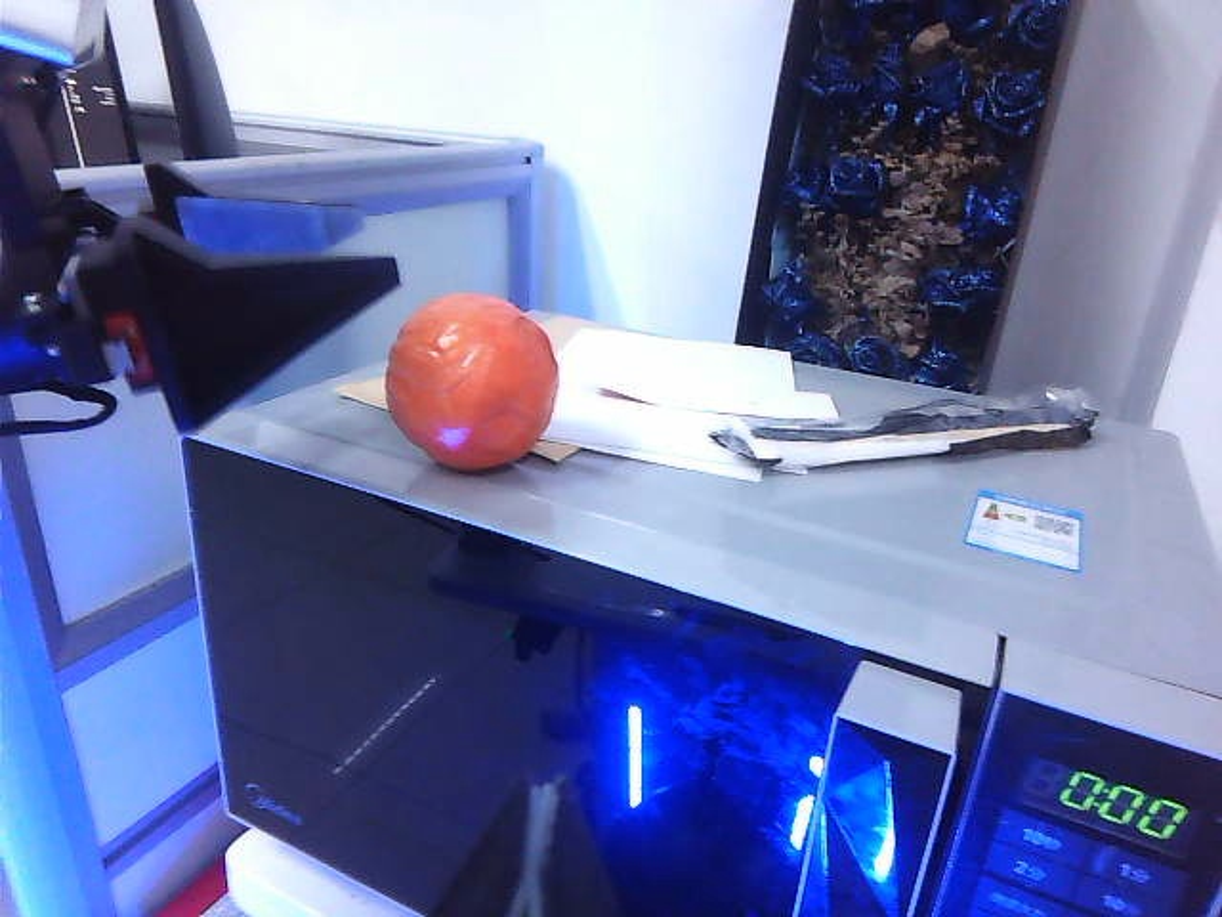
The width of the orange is 74 mm.
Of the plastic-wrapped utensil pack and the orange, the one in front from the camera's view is the orange.
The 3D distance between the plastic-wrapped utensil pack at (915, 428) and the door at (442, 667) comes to 266 mm.
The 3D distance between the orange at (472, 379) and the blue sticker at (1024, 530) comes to 246 mm.
